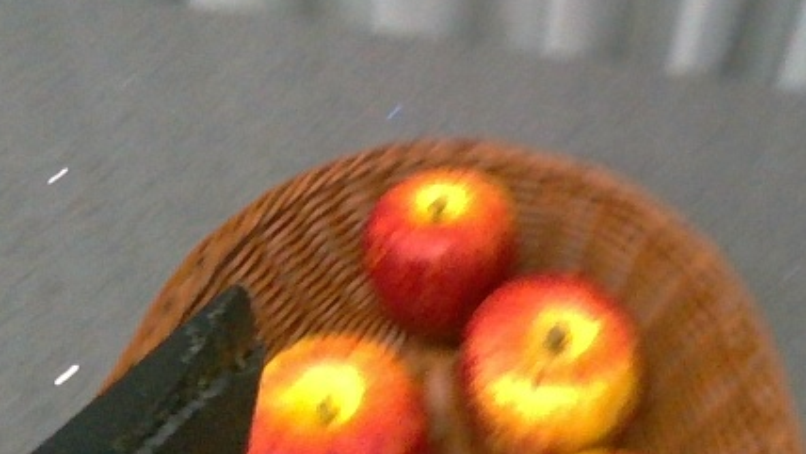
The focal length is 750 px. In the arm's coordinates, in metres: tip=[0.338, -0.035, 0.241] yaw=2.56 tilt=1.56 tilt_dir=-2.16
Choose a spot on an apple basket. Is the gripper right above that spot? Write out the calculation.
Apple basket: at (731, 372)
Going straight down, the gripper lands: below the picture
Offset right in the picture ≈ 0.102 m
Offset up in the picture ≈ 0.122 m
Picture right, in the arm's axes = (cos(yaw), sin(yaw)) = (cos(2.56), sin(2.56)) = (-0.836, 0.549)
Picture up, in the arm's axes = (-sin(yaw), cos(yaw)) = (-0.549, -0.836)
Move = offset right × picture right + offset up × picture up = 0.102 × (-0.836, 0.549) + 0.122 × (-0.549, -0.836) = (-0.152, -0.046) m
Goal = tip + move = (0.338, -0.035) + (-0.152, -0.046) = (0.186, -0.081) m
Distance to move = √((-0.152)² + (-0.046)²) = 0.159 m
Lined up (within 0.02 m)? 0.159 ≥ 0.02, so no
